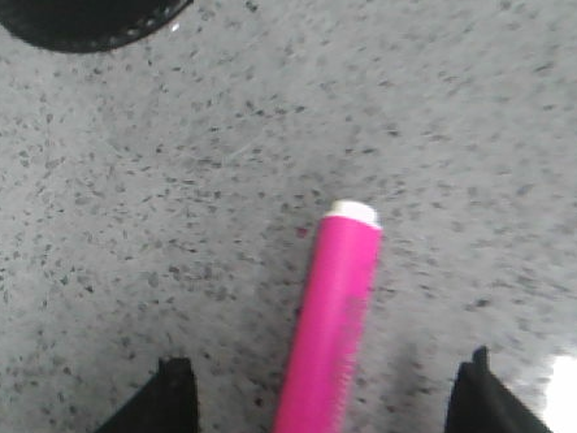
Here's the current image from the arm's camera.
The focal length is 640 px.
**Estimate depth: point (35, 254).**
18.9 cm

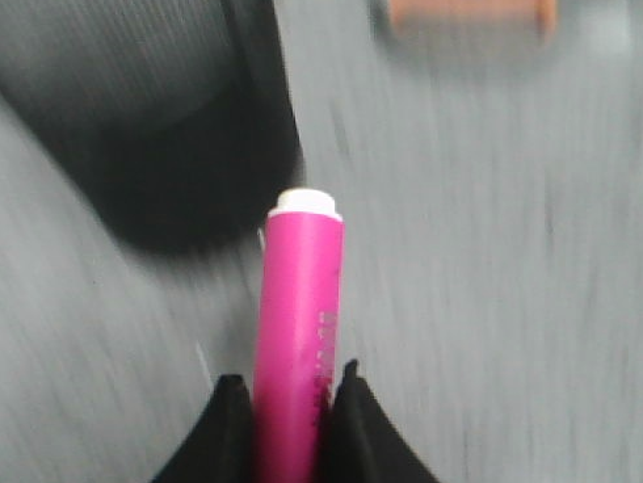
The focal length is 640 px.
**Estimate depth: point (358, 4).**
27.4 cm

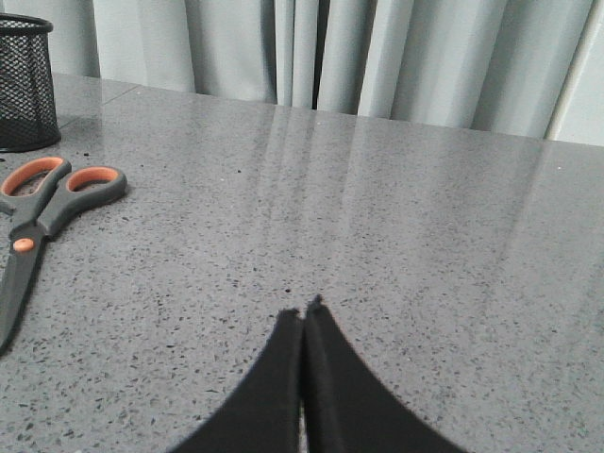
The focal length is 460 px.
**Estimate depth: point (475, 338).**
24.2 cm

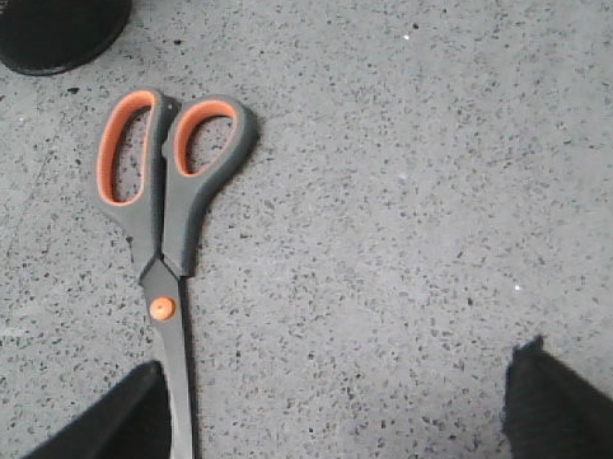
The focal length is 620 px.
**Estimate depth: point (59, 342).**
27.7 cm

